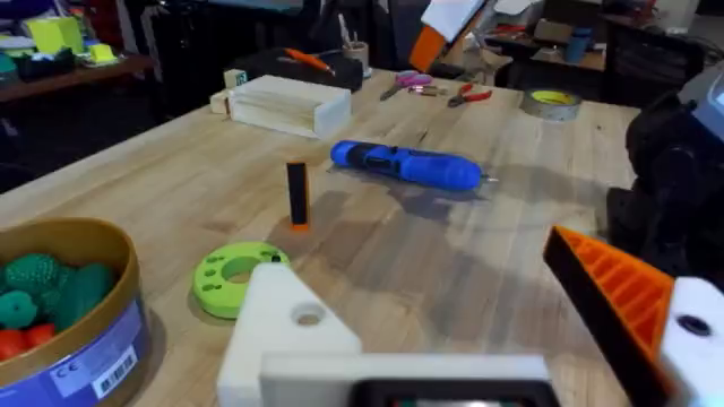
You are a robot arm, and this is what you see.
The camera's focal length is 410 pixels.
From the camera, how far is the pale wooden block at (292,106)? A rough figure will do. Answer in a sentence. The camera is separated from the pale wooden block at (292,106) by 688mm.
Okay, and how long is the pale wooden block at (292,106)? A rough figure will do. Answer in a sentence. The longest side of the pale wooden block at (292,106) is approximately 214mm.
